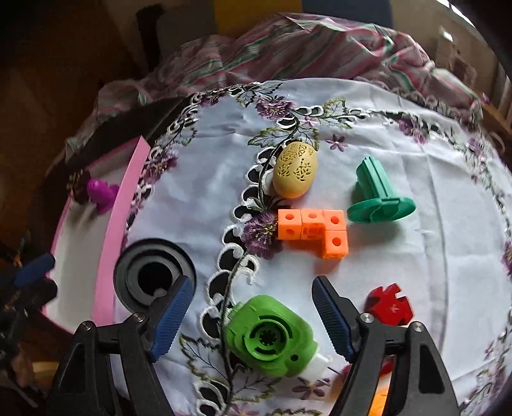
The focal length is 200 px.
(1) The yellow perforated egg — depth?
Solution: 18.5 cm.
(2) Point to a green-and-white toy, then give the depth in cm.
Solution: 272,339, 11.6 cm
(3) Point to a teal stand.
Solution: 377,198
